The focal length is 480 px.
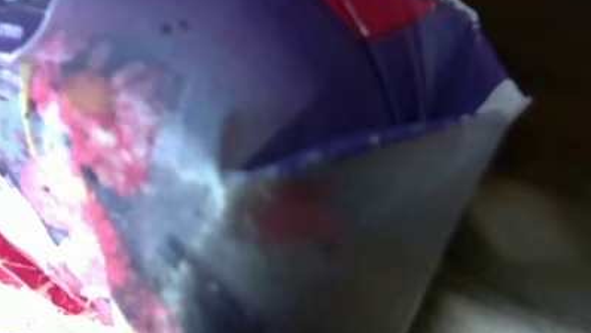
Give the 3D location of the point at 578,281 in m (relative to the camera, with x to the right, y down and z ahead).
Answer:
(0.037, 0.015, 0.069)

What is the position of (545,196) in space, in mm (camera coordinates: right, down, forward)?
(32, 4, 67)

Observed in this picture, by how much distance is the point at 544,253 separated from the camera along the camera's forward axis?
71 mm

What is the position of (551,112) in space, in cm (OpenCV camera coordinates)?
(3.1, -0.7, 6.2)

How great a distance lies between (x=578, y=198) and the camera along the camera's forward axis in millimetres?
65

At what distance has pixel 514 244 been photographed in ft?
0.239

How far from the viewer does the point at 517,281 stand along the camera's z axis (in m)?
0.075

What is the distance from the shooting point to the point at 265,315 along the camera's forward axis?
6.3 centimetres

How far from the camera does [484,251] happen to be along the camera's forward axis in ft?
0.251

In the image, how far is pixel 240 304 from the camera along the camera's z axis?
0.061 m

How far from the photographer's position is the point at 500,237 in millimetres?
74

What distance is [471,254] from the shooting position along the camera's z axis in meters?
0.078
